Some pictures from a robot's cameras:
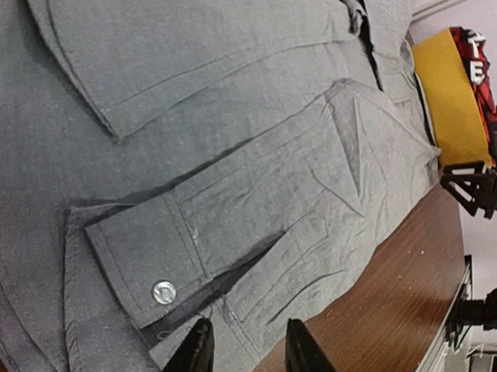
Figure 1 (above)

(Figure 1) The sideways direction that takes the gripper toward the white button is left.
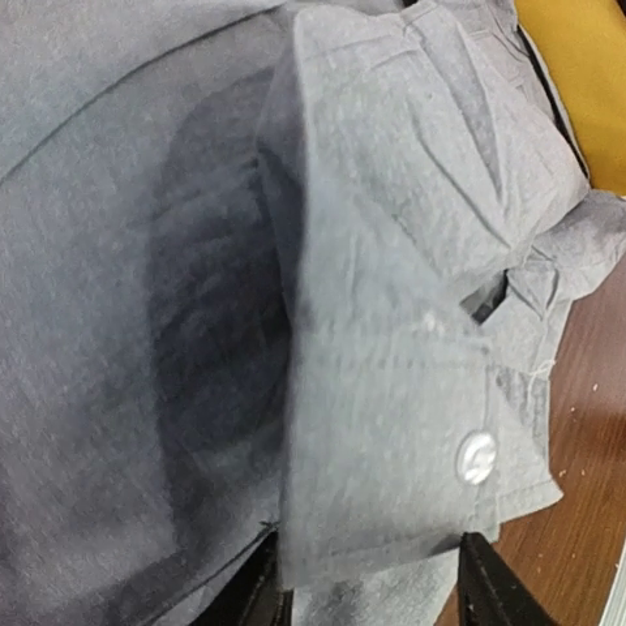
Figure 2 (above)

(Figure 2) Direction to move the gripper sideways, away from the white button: left.
